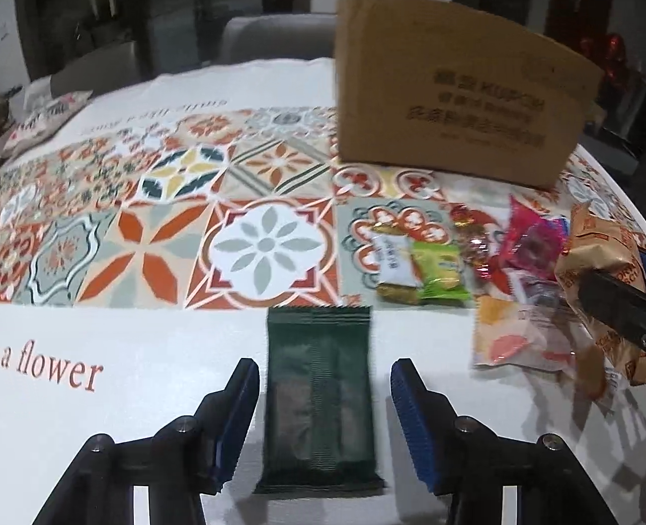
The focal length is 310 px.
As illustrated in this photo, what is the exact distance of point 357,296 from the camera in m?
0.169

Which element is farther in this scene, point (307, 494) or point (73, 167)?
point (73, 167)

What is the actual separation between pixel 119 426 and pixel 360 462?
119 millimetres

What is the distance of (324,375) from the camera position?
0.417 feet

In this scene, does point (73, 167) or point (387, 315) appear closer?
point (387, 315)

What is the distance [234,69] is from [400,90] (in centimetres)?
45.5

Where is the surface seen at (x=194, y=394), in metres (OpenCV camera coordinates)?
(-0.062, 0.062, 0.130)

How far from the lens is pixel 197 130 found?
1.012 ft

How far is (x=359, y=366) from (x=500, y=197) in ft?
0.682

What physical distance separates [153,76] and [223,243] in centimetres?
159.1

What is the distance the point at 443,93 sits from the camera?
196mm

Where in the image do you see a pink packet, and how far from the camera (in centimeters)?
(533, 239), 17.6 centimeters

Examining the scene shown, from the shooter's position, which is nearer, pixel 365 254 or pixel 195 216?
pixel 365 254

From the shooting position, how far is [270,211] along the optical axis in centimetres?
21.3

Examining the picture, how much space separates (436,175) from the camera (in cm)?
25.2

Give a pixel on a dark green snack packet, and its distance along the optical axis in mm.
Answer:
(319, 398), 121 mm

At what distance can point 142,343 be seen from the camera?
14.5 cm

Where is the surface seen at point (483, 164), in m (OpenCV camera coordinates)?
(0.144, -0.090, 0.242)

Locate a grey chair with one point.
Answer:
(273,38)

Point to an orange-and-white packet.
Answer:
(515,343)

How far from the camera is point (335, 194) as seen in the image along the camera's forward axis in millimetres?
227
